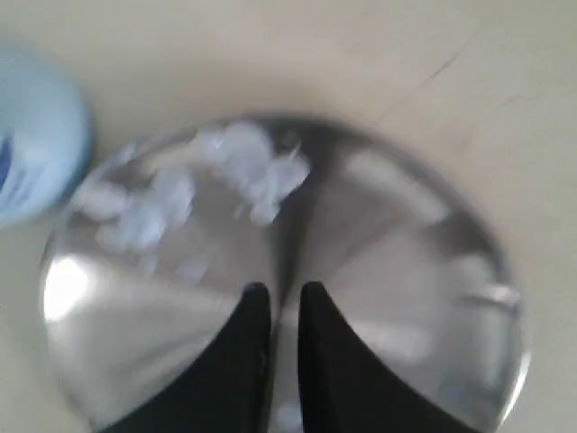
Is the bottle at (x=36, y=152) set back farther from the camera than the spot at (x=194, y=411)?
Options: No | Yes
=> Yes
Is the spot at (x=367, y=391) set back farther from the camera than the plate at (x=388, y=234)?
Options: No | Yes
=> No
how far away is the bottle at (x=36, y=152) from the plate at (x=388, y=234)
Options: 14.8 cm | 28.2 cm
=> 14.8 cm
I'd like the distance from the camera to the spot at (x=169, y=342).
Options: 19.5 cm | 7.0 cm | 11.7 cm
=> 19.5 cm
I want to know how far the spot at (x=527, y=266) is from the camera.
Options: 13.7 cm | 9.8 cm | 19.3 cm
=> 19.3 cm
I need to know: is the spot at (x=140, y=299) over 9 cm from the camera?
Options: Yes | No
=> Yes
